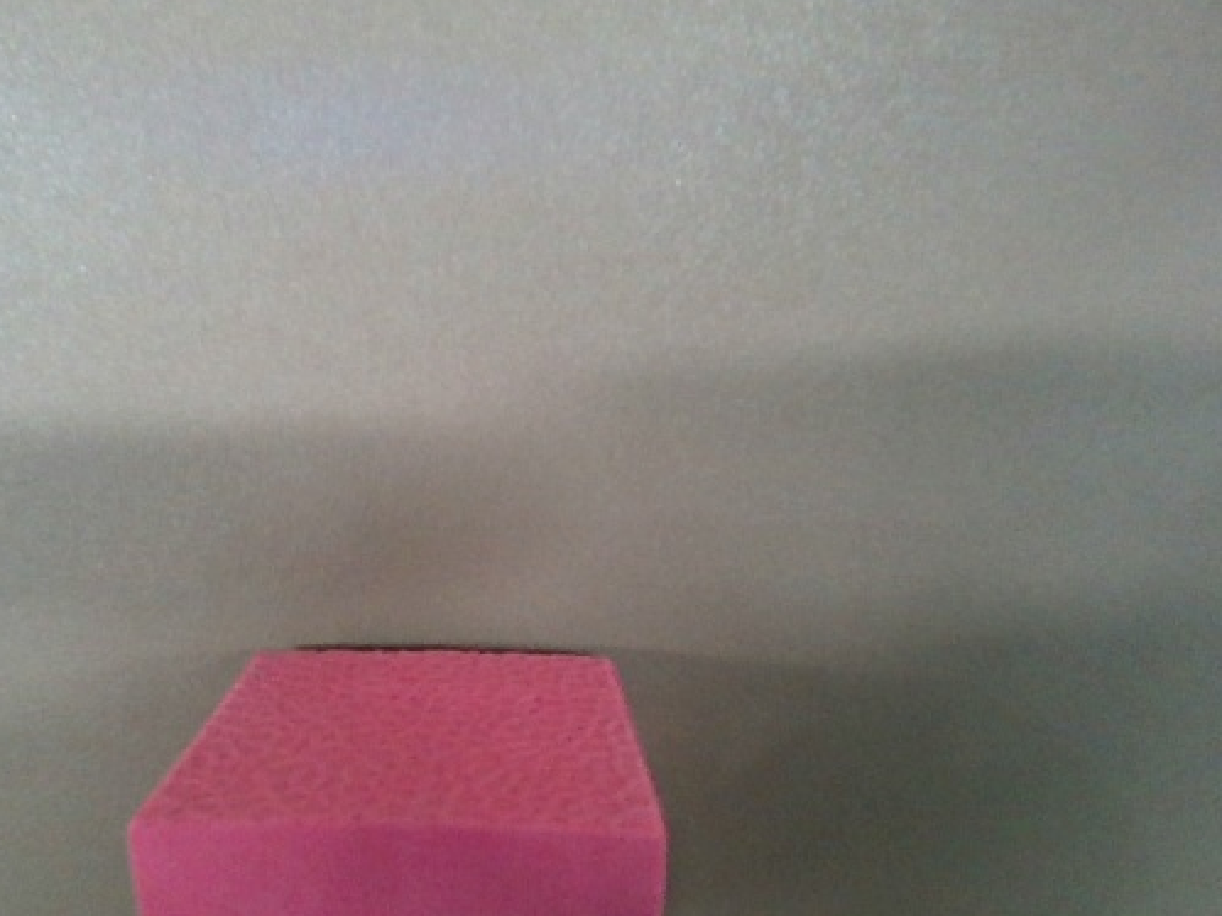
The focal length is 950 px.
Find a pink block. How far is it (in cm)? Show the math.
Location: (400, 853)
Opposite edges: (140, 902), (662, 902)
Size in pixels = 662 − 140 = 522 px
True size ≈ 5.9 cm
Depth = focal length × true size ÷ size in pixels = 950 × 5.9 ÷ 522 = 10.7 cm
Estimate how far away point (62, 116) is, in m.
0.141
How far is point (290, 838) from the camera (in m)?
0.104
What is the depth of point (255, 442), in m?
0.155
